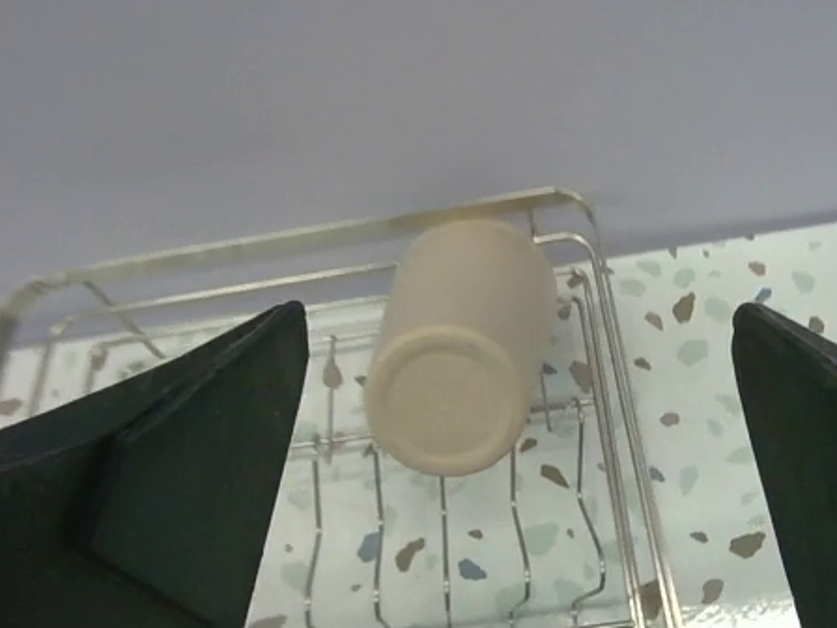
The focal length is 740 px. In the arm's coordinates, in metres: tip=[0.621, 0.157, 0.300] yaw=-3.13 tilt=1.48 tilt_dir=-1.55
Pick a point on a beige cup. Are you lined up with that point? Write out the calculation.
Beige cup: at (469, 311)
Spot straight below the gripper: (593, 571)
Offset right in the picture ~ -0.033 m
Offset up in the picture ~ 0.062 m
Picture right, in the arm's axes = (cos(yaw), sin(yaw)) = (cos(-3.13), sin(-3.13)) = (-1.000, -0.012)
Picture up, in the arm's axes = (-sin(yaw), cos(yaw)) = (0.012, -1.000)
Move = offset right * picture right + offset up * picture up = -0.033 * (-1.000, -0.012) + 0.062 * (0.012, -1.000) = (0.034, -0.062) m
New position = tip + move = (0.621, 0.157) + (0.034, -0.062) = (0.655, 0.095) m
Length of the move = sqrt(0.034**2 + (-0.062)**2) = 0.071 m
Lined up (within 0.02 m)? 0.071 >= 0.02, so no
